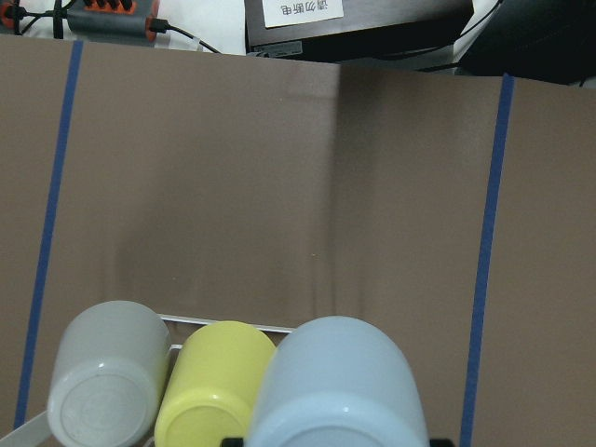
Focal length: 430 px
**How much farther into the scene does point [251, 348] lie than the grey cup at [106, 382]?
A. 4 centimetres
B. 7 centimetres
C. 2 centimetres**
A. 4 centimetres

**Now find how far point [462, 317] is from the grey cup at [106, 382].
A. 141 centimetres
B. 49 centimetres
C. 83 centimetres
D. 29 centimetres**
D. 29 centimetres

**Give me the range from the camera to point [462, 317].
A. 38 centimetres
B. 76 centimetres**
A. 38 centimetres

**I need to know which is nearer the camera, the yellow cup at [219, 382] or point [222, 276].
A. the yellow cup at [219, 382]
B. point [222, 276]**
A. the yellow cup at [219, 382]

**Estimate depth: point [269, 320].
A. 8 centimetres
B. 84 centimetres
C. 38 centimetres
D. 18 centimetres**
C. 38 centimetres

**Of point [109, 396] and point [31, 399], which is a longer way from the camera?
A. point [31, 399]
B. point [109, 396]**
A. point [31, 399]

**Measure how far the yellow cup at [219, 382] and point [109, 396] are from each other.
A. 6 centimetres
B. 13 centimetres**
A. 6 centimetres

